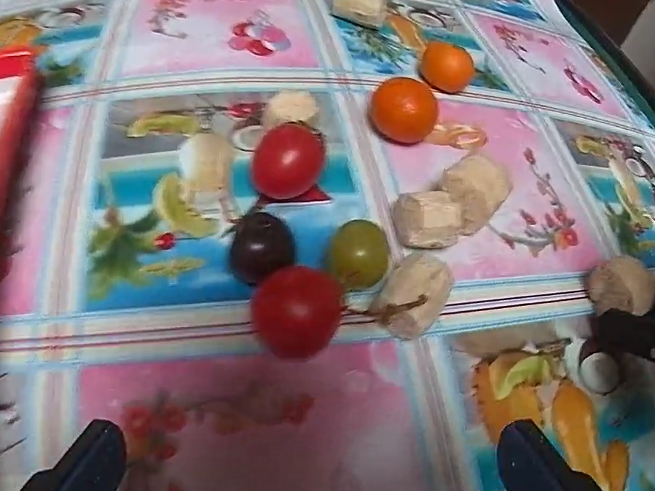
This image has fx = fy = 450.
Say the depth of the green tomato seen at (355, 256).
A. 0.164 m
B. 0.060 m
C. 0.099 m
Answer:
A. 0.164 m
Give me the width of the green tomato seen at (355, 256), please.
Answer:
0.023 m
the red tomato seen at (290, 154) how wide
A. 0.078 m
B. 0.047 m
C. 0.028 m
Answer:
C. 0.028 m
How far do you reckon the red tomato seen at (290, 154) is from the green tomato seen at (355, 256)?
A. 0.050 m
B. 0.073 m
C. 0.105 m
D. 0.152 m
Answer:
A. 0.050 m
